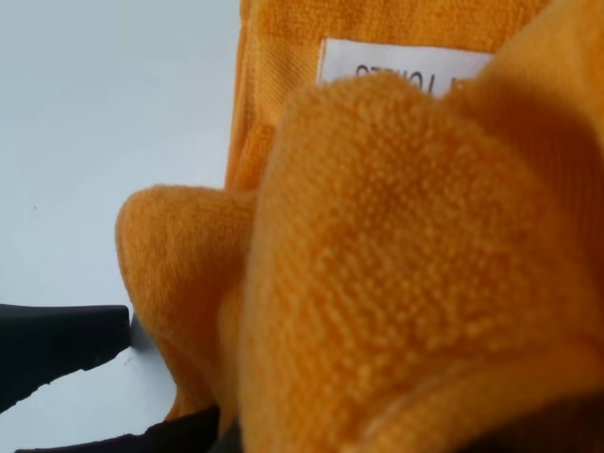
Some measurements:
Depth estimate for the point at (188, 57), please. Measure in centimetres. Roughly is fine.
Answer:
21 cm
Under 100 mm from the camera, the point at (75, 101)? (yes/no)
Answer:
no
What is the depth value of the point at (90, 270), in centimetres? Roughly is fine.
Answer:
27 cm
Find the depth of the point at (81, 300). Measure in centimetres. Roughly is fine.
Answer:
28 cm
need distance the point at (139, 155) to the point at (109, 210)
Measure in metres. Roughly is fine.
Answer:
0.03 m
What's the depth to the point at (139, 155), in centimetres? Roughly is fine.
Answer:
23 cm
